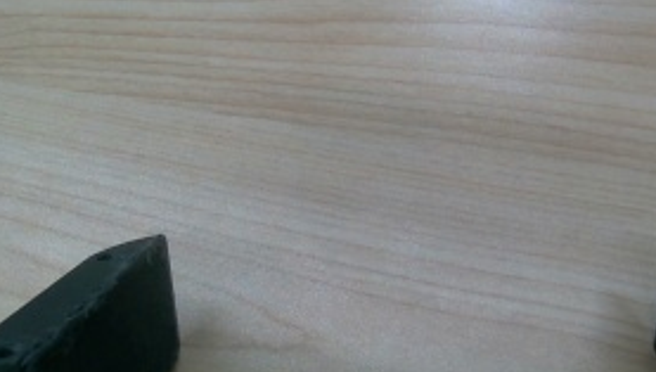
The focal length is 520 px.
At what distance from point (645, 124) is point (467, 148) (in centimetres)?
4.3

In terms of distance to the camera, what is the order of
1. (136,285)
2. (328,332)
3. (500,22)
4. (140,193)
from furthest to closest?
1. (500,22)
2. (140,193)
3. (328,332)
4. (136,285)

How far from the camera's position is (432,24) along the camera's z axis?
13.9 centimetres

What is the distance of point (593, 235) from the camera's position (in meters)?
0.103

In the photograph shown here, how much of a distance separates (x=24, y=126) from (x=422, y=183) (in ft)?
0.314

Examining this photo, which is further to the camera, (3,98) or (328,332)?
(3,98)

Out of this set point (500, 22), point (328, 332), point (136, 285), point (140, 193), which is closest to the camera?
point (136, 285)

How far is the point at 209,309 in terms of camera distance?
0.102 metres

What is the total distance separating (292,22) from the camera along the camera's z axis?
143 millimetres

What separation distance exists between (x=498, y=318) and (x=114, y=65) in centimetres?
11.2

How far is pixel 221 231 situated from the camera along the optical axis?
0.364 feet

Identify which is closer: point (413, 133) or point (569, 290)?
point (569, 290)

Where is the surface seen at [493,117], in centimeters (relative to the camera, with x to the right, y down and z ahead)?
(4.0, -1.6, 12.1)

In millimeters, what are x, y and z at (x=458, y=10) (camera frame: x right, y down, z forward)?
(36, -47, 141)

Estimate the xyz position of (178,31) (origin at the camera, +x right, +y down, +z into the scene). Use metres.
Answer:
(-0.039, -0.041, 0.144)

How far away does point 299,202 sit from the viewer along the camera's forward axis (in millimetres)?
113

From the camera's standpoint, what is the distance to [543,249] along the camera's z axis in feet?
0.337

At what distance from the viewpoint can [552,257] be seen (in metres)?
0.102

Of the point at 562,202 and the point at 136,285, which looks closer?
the point at 136,285

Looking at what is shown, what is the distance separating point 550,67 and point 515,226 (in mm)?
48

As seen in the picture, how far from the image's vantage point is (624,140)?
115mm

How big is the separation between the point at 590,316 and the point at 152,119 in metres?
0.107

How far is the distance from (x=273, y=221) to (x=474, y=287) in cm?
4.4
